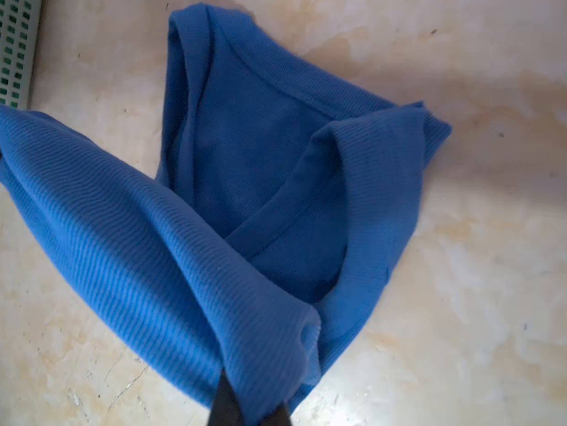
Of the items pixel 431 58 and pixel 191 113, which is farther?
pixel 191 113

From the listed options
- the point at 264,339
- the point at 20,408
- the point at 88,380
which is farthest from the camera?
the point at 20,408

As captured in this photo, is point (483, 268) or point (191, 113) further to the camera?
point (191, 113)

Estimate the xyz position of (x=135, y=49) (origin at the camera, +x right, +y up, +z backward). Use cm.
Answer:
(-14.1, 14.6, -27.5)

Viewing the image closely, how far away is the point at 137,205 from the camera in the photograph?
0.366 ft

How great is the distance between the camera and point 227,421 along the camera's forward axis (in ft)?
0.22

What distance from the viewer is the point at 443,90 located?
0.600 feet

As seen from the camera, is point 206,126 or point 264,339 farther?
point 206,126

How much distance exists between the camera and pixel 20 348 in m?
0.35

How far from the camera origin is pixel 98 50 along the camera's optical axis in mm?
296

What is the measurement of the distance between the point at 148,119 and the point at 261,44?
123 millimetres

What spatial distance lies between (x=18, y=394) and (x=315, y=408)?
395mm

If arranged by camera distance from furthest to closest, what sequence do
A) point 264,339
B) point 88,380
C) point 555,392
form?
1. point 88,380
2. point 555,392
3. point 264,339

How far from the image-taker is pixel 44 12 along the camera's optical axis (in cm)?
33.4

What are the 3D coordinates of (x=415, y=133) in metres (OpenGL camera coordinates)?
(0.067, 0.039, -0.169)

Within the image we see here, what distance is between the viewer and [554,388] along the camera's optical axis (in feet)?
0.54

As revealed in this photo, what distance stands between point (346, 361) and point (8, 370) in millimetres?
444

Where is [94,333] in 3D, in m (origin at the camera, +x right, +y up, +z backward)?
(-0.197, -0.117, -0.295)

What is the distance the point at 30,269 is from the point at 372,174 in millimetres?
409

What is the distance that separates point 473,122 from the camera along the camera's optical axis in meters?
0.18

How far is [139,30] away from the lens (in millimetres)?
274

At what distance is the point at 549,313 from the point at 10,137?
258 millimetres

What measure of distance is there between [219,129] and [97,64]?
18.3 cm
